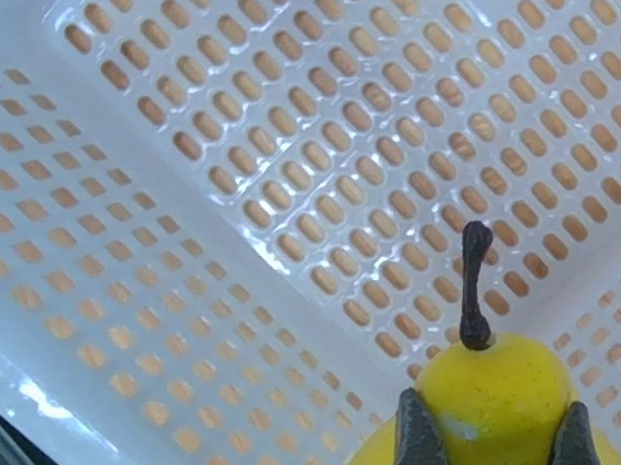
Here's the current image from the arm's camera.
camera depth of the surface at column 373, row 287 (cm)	29.6
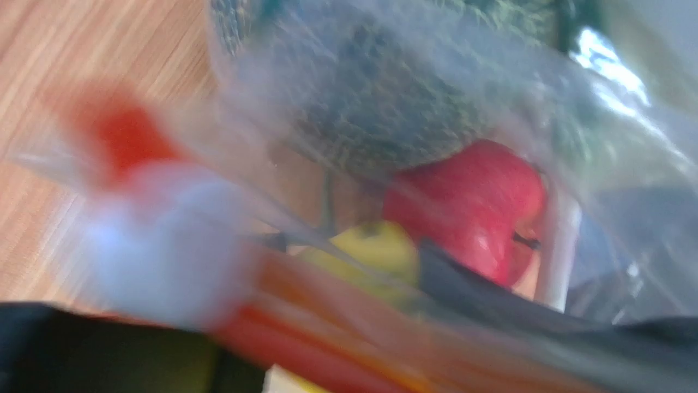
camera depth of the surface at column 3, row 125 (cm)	16.7
